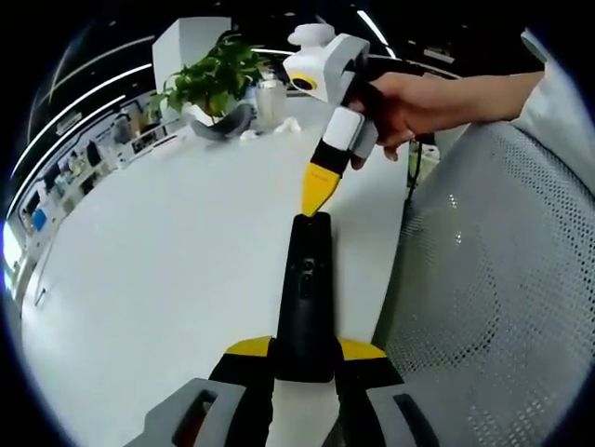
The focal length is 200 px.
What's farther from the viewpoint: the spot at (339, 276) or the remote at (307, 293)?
It would be the spot at (339, 276).

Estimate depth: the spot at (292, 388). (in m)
Its depth is about 0.100 m.

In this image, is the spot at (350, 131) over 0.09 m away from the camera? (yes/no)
Yes

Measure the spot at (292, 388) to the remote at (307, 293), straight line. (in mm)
That's roughly 67 mm.

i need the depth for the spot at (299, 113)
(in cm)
Its depth is about 63.4 cm.

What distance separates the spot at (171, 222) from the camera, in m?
About 0.220 m from the camera.

